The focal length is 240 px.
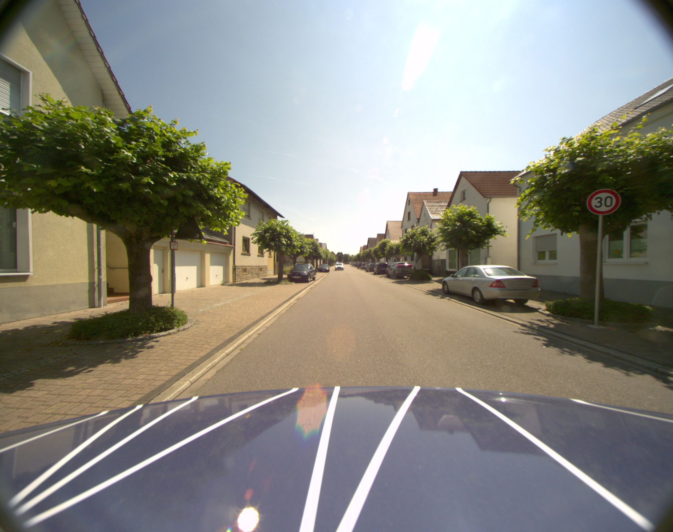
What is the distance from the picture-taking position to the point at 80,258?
23.0 ft

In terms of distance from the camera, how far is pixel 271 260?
26.2 meters

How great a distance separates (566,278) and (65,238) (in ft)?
61.0

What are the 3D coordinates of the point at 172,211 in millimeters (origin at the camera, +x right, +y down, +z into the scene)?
(-3402, -1173, 4865)

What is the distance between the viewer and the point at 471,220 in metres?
12.9

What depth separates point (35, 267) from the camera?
19.6 feet

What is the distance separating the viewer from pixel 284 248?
56.1 ft

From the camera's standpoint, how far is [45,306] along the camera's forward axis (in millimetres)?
6171

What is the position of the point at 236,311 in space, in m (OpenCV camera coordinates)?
(-3.58, 1.51, 8.33)

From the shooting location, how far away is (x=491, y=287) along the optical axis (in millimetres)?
7916

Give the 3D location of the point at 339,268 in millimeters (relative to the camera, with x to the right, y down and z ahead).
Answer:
(362, -29, 49240)

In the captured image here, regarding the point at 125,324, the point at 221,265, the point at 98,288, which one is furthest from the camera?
the point at 221,265

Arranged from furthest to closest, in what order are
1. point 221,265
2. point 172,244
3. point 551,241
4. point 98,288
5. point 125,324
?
1. point 221,265
2. point 551,241
3. point 98,288
4. point 172,244
5. point 125,324

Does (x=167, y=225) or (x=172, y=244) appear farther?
(x=172, y=244)

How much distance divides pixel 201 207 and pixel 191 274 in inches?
360

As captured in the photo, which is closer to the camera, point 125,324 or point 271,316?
point 125,324

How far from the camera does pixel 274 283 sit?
17.7 meters

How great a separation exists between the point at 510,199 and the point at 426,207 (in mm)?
12139

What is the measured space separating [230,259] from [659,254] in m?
20.1

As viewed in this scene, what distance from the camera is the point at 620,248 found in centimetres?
889

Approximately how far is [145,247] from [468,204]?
20.8m

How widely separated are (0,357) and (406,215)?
37.9 meters

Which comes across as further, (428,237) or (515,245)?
(428,237)
